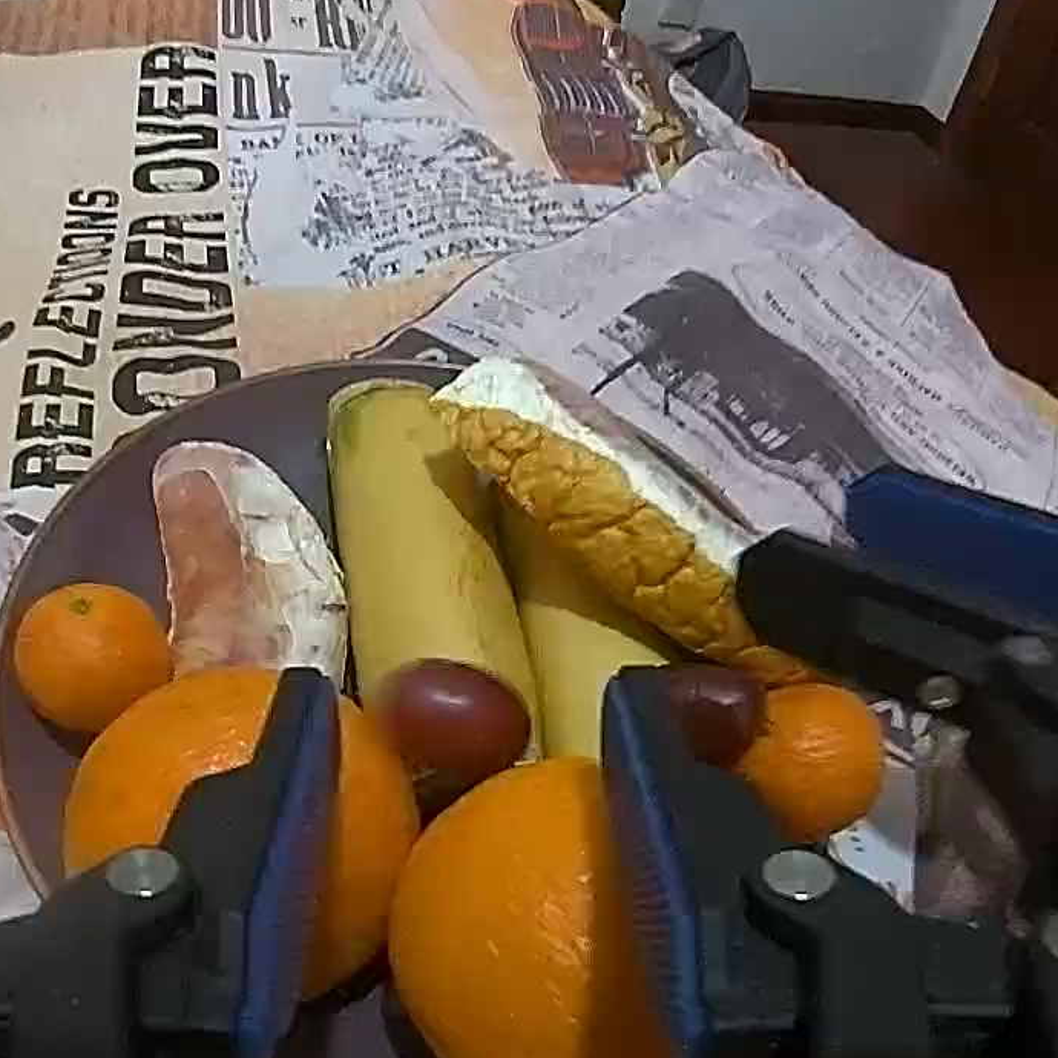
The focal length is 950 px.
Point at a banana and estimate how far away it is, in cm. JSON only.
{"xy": [417, 515], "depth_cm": 21.1}
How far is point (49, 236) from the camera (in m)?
0.357
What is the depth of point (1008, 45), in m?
1.849
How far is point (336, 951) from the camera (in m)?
0.137
